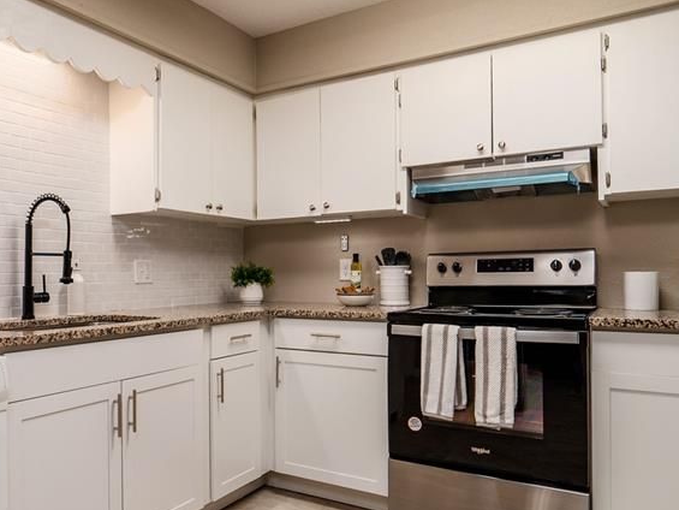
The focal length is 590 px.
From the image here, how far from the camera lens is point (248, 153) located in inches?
135

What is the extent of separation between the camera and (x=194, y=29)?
3026 mm

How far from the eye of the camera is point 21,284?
7.63 feet

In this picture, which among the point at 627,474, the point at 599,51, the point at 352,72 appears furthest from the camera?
the point at 352,72

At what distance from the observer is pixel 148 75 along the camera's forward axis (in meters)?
2.72

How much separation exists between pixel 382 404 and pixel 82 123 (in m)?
1.94

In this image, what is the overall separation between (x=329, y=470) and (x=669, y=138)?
6.68 ft

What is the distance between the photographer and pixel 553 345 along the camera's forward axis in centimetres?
232

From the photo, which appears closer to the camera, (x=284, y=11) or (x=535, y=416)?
(x=535, y=416)

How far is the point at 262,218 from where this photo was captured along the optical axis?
135 inches

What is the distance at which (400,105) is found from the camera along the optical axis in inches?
122

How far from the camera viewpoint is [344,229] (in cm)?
355

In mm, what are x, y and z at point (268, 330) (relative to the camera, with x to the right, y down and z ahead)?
(-370, 385, 2963)

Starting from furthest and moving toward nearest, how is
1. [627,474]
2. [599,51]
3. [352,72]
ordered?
[352,72], [599,51], [627,474]

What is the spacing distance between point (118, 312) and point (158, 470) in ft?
2.91

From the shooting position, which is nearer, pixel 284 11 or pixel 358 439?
pixel 358 439

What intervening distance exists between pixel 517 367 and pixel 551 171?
0.93 m

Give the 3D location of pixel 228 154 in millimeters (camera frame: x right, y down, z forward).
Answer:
(-628, -559, 3268)

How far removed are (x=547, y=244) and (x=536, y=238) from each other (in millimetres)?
58

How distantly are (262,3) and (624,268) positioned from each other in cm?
220

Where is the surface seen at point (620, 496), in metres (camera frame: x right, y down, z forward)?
(1.03, 0.90, 2.30)

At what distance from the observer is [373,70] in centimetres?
319

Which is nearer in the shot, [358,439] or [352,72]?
[358,439]
